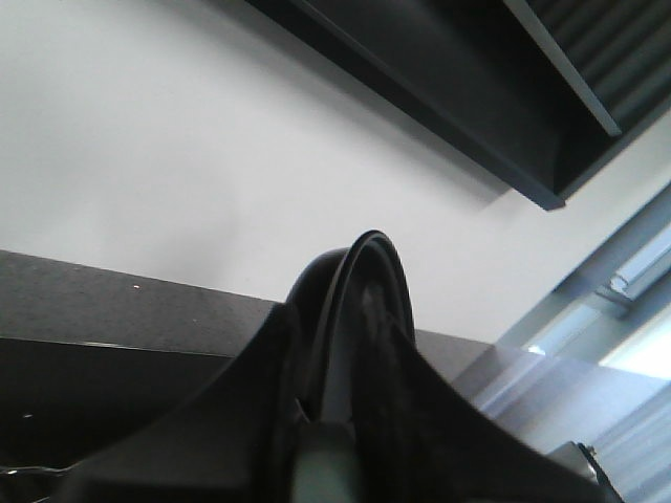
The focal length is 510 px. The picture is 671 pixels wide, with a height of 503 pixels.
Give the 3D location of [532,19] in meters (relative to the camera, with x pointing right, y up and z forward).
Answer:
(0.170, 0.181, 0.450)

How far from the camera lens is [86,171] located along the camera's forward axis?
0.44 m

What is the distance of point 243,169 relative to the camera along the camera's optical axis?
20.16 inches

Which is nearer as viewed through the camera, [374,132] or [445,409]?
[445,409]

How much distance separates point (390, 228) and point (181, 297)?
0.916 ft

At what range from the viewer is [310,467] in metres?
0.09

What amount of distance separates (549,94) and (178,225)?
44.4 cm

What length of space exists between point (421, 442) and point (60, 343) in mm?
446

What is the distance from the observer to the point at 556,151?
671 mm

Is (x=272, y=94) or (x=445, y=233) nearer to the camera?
(x=272, y=94)

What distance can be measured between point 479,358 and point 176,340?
691 millimetres

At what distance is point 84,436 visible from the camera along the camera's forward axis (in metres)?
0.39

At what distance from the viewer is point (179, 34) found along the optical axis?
1.296 feet

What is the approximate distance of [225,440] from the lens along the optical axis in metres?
0.07

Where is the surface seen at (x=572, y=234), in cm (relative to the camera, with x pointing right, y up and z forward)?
(42.6, -1.1, 93.3)

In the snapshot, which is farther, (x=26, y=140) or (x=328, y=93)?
(x=328, y=93)

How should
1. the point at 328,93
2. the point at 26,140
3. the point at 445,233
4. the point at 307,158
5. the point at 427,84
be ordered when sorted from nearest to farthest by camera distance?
1. the point at 26,140
2. the point at 427,84
3. the point at 328,93
4. the point at 307,158
5. the point at 445,233

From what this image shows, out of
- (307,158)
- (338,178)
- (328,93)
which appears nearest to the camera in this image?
(328,93)

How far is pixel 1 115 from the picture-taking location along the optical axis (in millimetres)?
383

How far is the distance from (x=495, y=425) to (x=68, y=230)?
19.14 inches

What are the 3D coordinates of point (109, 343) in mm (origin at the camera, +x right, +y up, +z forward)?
(-207, -105, 473)

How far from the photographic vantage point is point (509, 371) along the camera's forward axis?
1089mm

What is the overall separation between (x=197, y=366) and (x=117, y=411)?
105 mm
